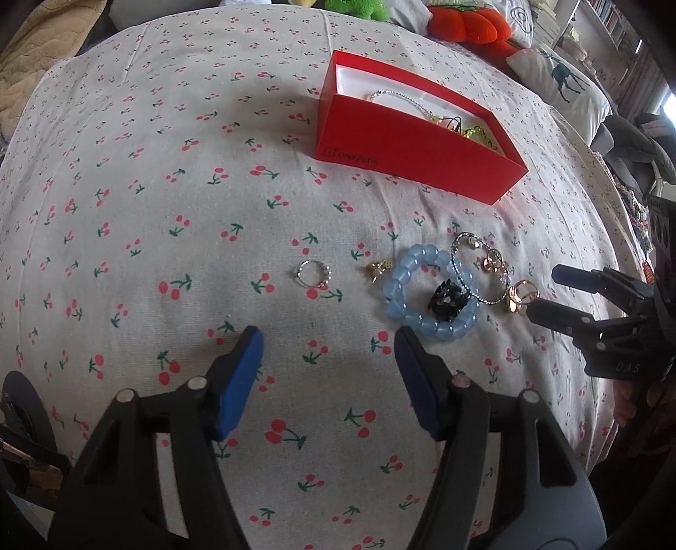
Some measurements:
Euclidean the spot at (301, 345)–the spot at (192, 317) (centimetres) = 5.6
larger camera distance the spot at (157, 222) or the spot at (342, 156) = spot at (342, 156)
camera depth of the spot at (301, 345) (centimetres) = 12.2
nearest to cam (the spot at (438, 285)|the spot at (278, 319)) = spot at (278, 319)
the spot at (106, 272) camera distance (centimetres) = 11.0
